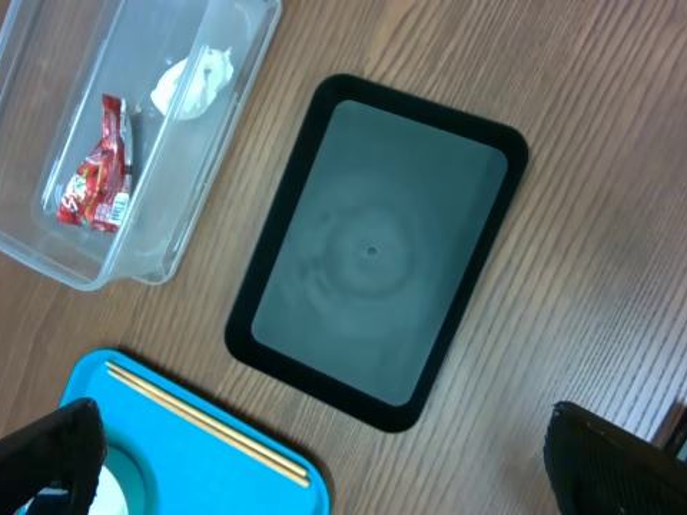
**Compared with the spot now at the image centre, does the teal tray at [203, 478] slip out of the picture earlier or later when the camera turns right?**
earlier

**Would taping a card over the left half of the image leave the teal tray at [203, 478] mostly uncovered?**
no

